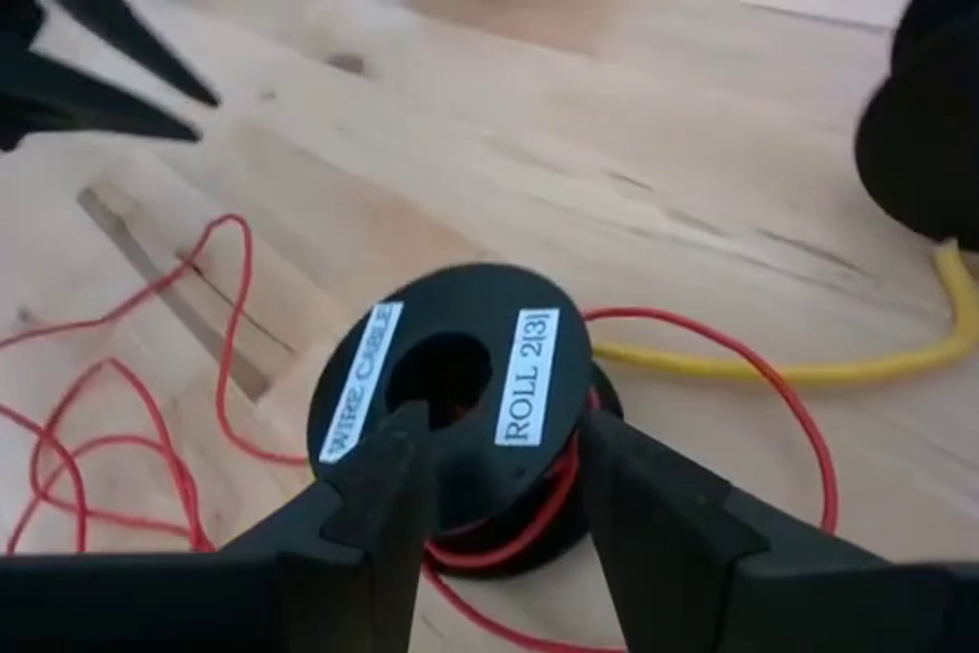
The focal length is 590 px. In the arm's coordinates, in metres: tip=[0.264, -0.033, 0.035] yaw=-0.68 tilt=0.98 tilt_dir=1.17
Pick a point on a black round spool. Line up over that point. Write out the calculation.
Black round spool: pixel (940, 135)
Spot straight below the gripper: (512, 433)
Offset right in the picture ≈ 0.093 m
Offset up in the picture ≈ 0.057 m
Picture right, in the arm's axes = (cos(yaw), sin(yaw)) = (cos(-0.68), sin(-0.68)) = (0.778, -0.629)
Picture up, in the arm's axes = (-sin(yaw), cos(yaw)) = (0.629, 0.778)
Move = offset right × picture right + offset up × picture up = 0.093 × (0.778, -0.629) + 0.057 × (0.629, 0.778) = (0.108, -0.014) m
Goal = tip + move = (0.264, -0.033) + (0.108, -0.014) = (0.372, -0.047) m
Length of the move = √(0.108² + (-0.014)²) = 0.109 m
Lined up before moving (within 0.02 m)? 0.109 ≥ 0.02, so no
